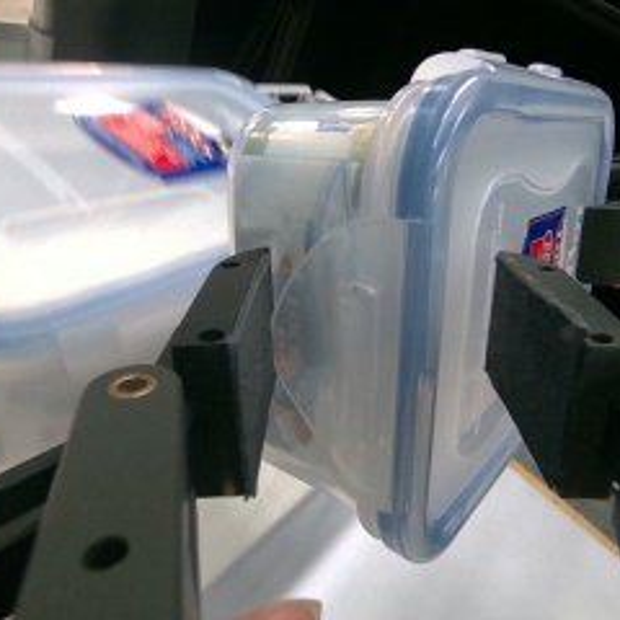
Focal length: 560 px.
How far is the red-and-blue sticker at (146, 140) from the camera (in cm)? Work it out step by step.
Actual size ~ 4.3 cm
Endpoints: (99, 140), (220, 140)
Apparent size = 220 - 99 = 121 px
Depth = focal length * actual size / apparent size = 560 * 4.3 / 121 = 19.9 cm
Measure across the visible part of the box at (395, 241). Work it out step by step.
Actual size ~ 10.2 cm
Endpoints: (311, 481), (462, 52)
Apparent size = sqrt((462 - 311)**2 + (481 - 52)**2) = 455 px
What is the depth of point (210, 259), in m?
0.15
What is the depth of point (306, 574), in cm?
38.5
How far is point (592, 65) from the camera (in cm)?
104.6
